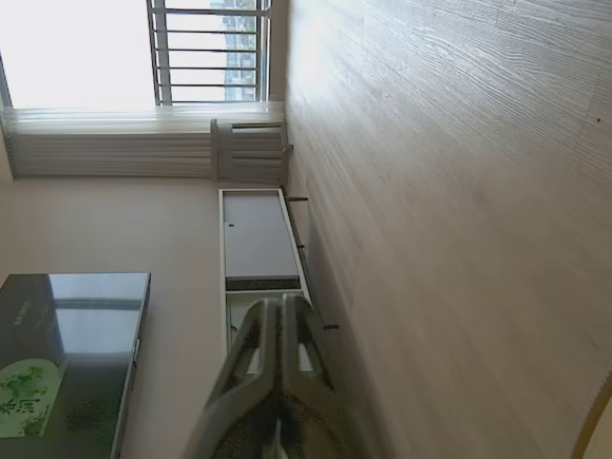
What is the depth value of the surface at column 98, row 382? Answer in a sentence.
Along the camera's viewing axis, the surface at column 98, row 382 is 2.15 metres out.
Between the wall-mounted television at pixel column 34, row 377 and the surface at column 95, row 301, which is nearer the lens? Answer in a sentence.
From the camera's viewpoint, the closer of the surface at column 95, row 301 and the wall-mounted television at pixel column 34, row 377 is the wall-mounted television at pixel column 34, row 377.
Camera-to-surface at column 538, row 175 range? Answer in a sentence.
From the lens, the surface at column 538, row 175 is about 0.84 metres away.
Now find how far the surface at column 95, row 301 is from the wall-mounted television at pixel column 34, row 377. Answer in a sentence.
Going straight from the wall-mounted television at pixel column 34, row 377 to the surface at column 95, row 301 covers 0.53 metres.
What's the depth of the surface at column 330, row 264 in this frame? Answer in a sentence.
The camera's distance to the surface at column 330, row 264 comes out to 2.45 metres.
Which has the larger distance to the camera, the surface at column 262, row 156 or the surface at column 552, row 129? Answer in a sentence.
Depth comparison of the surface at column 262, row 156 and the surface at column 552, row 129: the farther is the surface at column 262, row 156.
